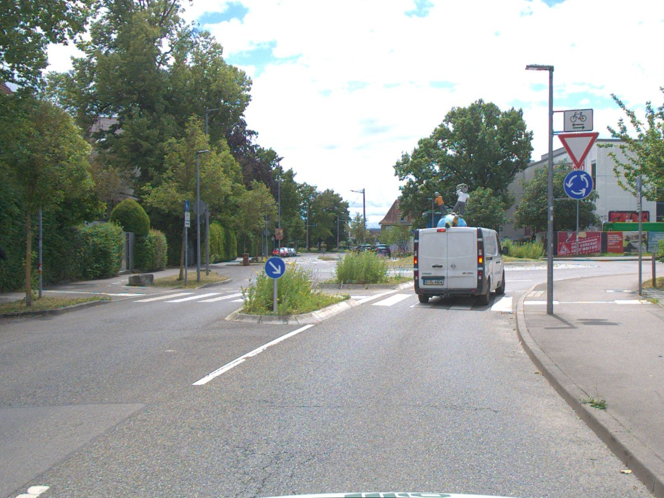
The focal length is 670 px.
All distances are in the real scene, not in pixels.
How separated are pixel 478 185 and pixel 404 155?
30.6 feet

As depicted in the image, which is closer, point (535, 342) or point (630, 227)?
point (535, 342)

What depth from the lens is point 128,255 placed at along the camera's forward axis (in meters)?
36.5

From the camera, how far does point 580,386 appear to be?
6.83 m

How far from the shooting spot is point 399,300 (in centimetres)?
1827

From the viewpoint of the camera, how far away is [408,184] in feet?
256

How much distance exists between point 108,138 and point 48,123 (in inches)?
1196

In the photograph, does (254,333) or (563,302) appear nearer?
(254,333)

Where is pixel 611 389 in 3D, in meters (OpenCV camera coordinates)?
(2.82, 1.36, 6.65)

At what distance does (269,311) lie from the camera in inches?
531

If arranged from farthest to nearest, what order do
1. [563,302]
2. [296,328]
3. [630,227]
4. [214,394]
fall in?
[630,227] → [563,302] → [296,328] → [214,394]

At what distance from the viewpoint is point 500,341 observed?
10944mm

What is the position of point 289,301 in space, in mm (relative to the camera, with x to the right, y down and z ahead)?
(-803, 963, 12916)

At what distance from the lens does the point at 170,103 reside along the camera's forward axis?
183ft

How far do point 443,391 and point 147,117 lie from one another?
44.2 m

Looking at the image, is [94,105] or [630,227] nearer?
[94,105]

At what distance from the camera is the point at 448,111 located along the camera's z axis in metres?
78.8

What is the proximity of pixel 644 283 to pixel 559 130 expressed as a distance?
369 inches

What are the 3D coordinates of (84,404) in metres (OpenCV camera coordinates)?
(-2.34, 1.40, 6.47)

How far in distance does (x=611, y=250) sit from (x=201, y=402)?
54307mm

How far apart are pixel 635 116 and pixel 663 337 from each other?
1524cm

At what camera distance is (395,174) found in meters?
76.3

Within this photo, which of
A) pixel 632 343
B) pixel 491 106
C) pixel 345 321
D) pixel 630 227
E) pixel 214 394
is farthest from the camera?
pixel 491 106
